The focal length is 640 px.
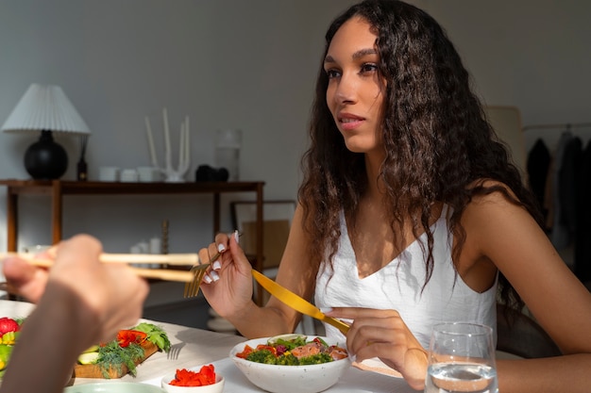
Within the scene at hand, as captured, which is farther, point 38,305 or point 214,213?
point 214,213

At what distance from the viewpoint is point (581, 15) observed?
5.24 metres

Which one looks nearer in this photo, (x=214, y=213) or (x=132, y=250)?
(x=132, y=250)

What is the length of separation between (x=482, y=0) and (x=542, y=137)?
1307 mm

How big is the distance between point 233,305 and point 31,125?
1941mm

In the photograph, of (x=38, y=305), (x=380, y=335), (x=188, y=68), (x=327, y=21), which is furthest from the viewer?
(x=327, y=21)

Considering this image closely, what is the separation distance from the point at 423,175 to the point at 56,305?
1.13m

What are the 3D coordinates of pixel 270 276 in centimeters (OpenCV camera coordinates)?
(-17, 55, 442)

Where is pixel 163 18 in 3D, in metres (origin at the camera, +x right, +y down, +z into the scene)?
(-0.79, -1.07, 3.85)

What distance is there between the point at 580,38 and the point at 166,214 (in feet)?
12.1

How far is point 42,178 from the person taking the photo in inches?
119

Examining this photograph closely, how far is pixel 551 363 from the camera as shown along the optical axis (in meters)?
1.09

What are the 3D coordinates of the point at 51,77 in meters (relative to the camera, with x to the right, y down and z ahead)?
(-1.27, -0.62, 3.32)

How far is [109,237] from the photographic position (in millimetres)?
3617

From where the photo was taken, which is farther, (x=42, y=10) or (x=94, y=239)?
(x=42, y=10)

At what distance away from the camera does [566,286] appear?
118 cm

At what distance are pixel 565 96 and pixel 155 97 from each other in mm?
3441

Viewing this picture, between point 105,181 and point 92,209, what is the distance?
442mm

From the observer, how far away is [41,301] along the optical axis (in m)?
0.46

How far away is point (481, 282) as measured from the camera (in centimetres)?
149

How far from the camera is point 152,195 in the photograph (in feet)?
12.6

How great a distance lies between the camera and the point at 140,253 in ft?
11.2

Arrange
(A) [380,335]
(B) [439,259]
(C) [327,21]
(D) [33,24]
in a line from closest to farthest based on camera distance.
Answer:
(A) [380,335], (B) [439,259], (D) [33,24], (C) [327,21]
